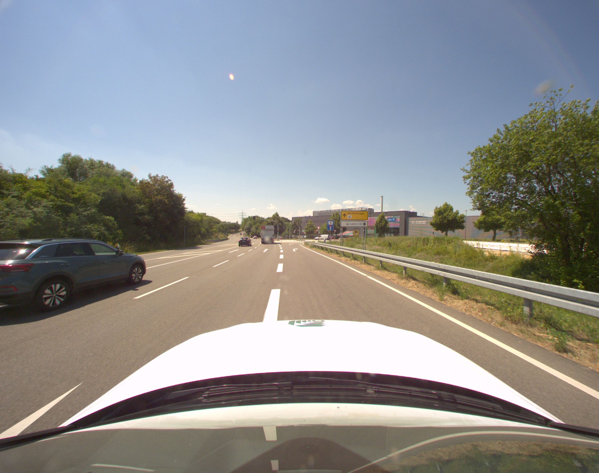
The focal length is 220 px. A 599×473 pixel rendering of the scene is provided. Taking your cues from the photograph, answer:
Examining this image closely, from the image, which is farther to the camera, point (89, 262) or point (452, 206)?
point (452, 206)

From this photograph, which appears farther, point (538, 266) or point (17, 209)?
point (17, 209)

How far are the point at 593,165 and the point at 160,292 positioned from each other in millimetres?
16153

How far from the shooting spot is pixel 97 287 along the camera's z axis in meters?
5.98

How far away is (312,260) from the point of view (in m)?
13.7

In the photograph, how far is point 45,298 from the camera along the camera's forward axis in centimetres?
470

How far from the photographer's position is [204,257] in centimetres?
1718

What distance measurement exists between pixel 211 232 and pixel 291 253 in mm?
63278

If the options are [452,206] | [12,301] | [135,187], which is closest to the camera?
[12,301]

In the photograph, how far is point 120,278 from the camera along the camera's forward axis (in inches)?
268

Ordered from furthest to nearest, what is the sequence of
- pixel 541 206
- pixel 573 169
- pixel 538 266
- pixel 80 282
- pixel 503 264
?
pixel 503 264 > pixel 538 266 > pixel 541 206 > pixel 573 169 > pixel 80 282

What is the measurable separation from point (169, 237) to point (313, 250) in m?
26.1

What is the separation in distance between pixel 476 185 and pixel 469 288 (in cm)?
840

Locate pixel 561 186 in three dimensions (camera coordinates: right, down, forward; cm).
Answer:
(1009, -189, 876)

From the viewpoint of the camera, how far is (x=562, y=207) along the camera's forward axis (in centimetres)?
863

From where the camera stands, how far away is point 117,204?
2515 cm

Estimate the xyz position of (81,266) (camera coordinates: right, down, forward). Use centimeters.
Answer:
(-544, 76, 549)

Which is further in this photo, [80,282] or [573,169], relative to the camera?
[573,169]

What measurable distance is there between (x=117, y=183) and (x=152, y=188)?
37.9 ft

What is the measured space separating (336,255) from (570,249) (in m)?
11.4

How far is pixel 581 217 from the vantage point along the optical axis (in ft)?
28.4

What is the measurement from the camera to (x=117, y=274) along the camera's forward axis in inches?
263

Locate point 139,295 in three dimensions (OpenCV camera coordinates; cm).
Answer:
(-431, 157, 589)
